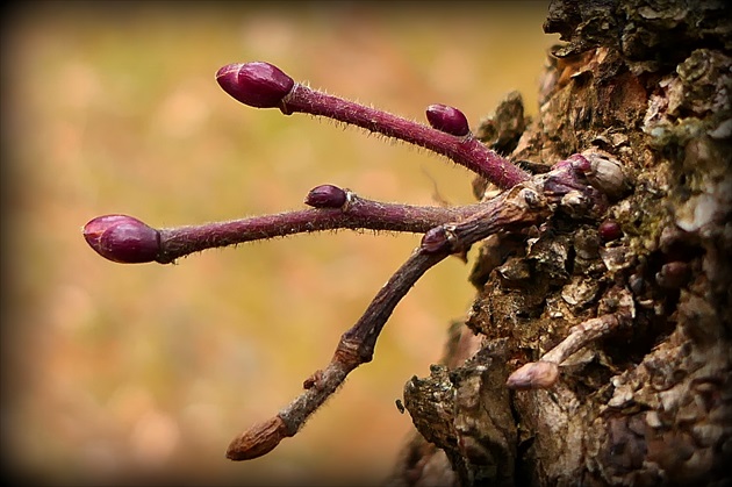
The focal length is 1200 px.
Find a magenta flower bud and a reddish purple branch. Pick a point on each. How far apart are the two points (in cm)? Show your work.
Magenta flower bud: at (256, 84), depth ≈ 10.9 cm
Reddish purple branch: at (262, 227), depth ≈ 10.7 cm
Difference in the image plane ≈ 1.3 cm
Depth difference = 10.9 - 10.7 = 0.2 cm
Distance = sqrt(difference in the image plane^2 + depth difference^2) = sqrt(1.3^2 + 0.2^2) = 1.3 cm
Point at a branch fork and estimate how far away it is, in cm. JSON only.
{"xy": [375, 215], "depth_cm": 11.0}
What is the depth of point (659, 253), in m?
0.102
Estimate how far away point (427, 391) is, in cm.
10.4
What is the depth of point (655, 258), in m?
0.102
